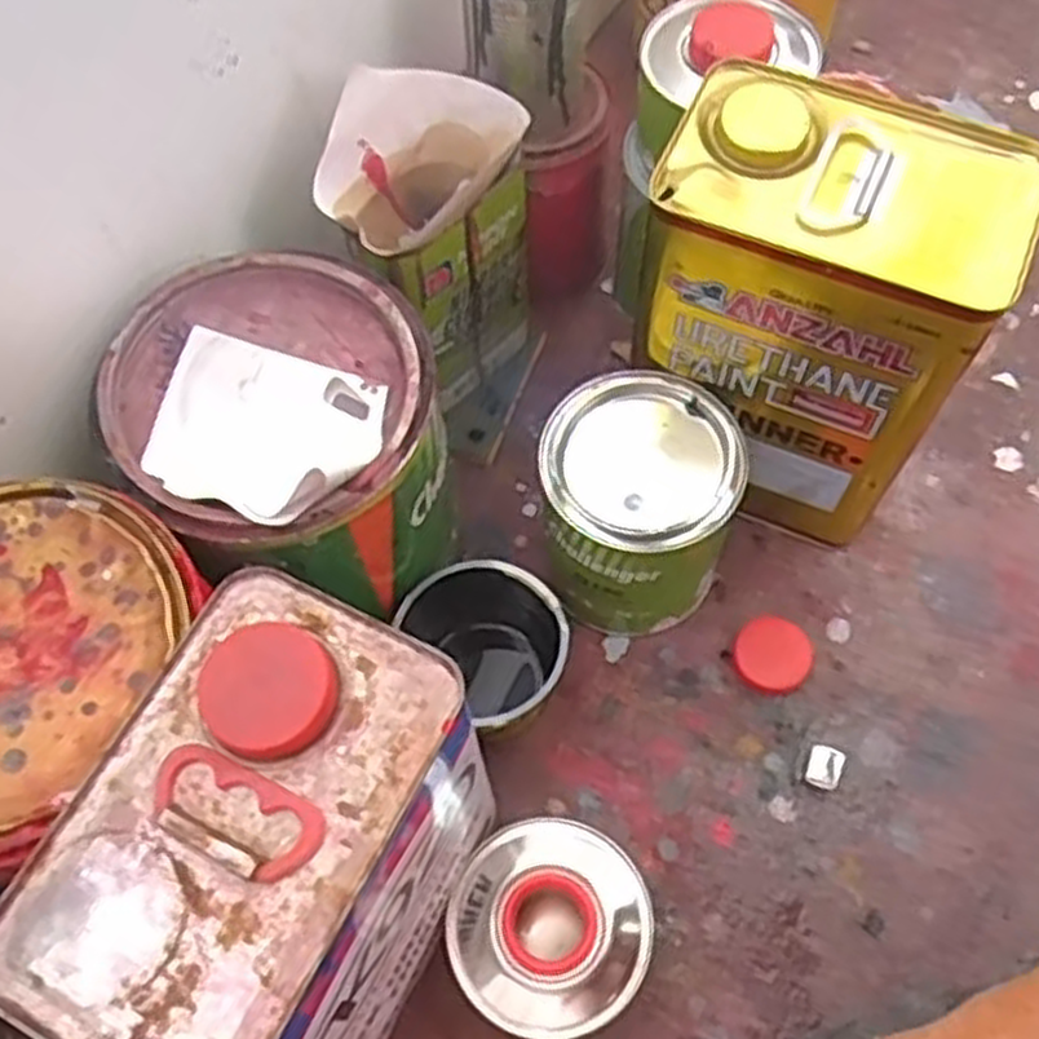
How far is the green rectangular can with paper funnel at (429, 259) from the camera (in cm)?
62.4
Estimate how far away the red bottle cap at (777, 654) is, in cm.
61.1
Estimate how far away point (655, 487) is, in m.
0.536
